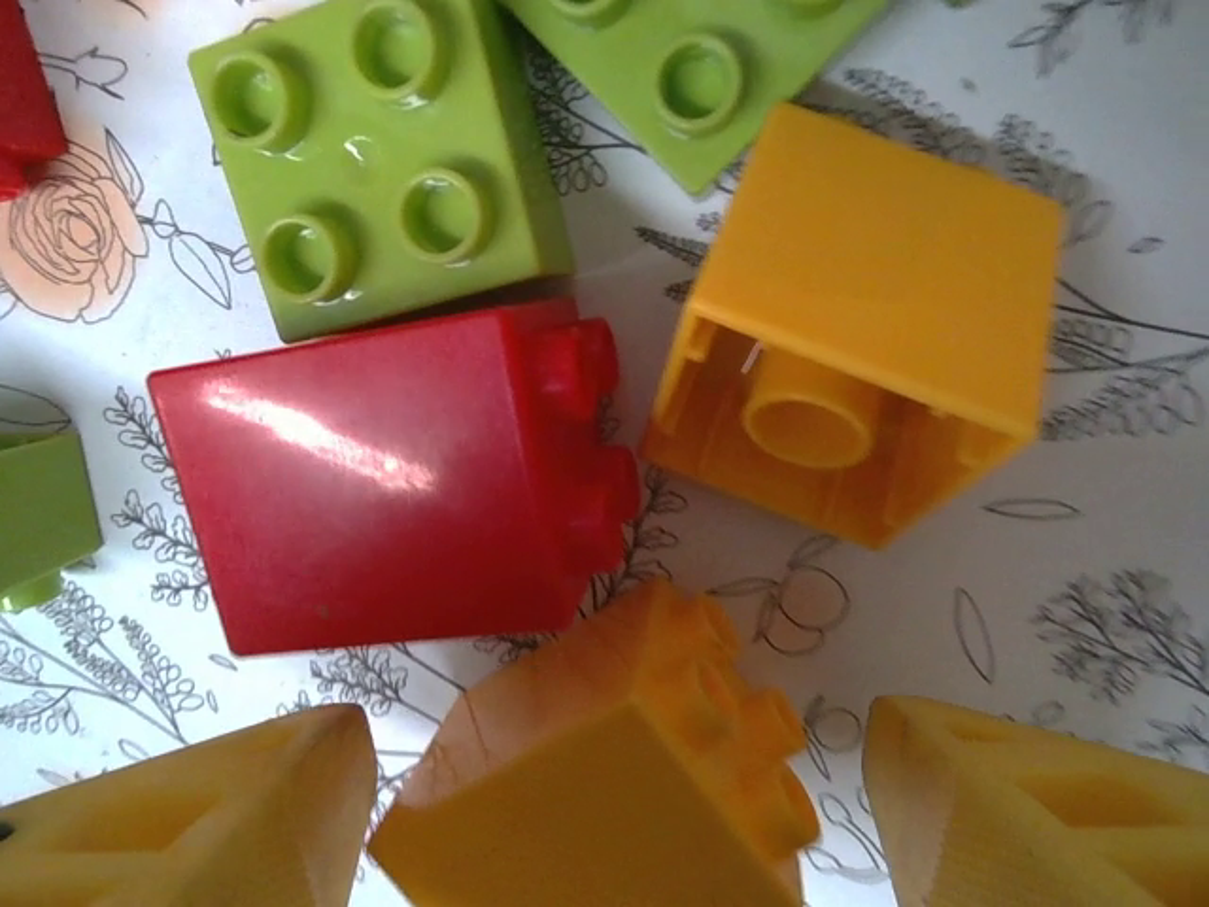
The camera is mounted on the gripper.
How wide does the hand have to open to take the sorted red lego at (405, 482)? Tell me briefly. The real-world width of the sorted red lego at (405, 482) is close to 0.031 meters.
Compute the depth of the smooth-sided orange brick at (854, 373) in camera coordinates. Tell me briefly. The smooth-sided orange brick at (854, 373) is at a depth of 0.063 meters.
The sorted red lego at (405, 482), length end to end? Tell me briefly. A ruler laid along the sorted red lego at (405, 482) would read about 0.047 meters.
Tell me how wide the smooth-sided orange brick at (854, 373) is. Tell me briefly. For the smooth-sided orange brick at (854, 373), the width is 0.031 meters.
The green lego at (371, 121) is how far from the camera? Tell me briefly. The estimated depth of the green lego at (371, 121) from the camera is 0.074 meters.
